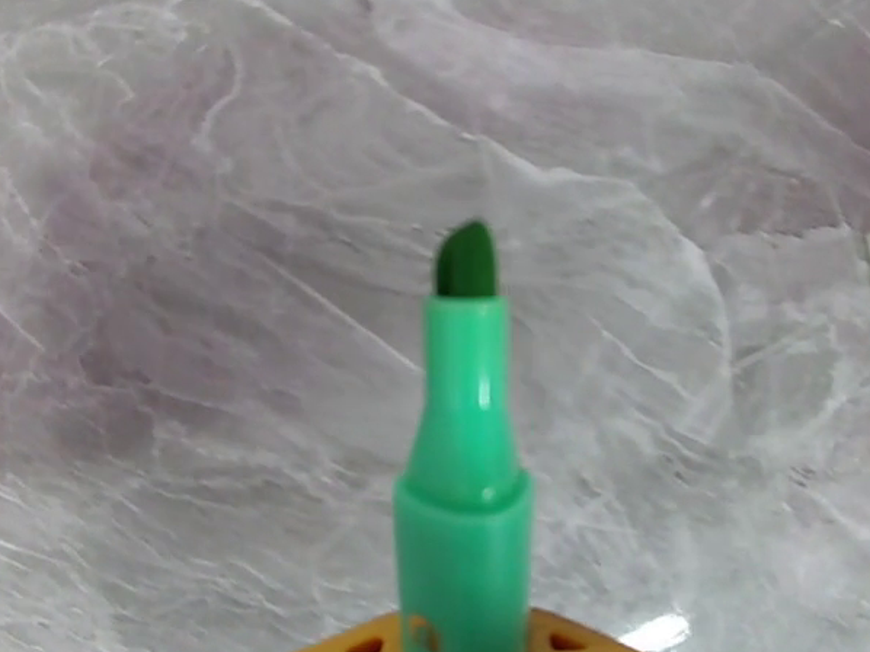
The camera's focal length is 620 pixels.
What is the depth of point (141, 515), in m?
0.155
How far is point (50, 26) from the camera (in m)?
0.157
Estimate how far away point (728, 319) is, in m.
0.215
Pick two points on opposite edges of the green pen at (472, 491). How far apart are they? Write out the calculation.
True span ≈ 1.7 cm
Opposite edges: (394, 491), (531, 491)
Apparent span = 531 - 394 = 137 px
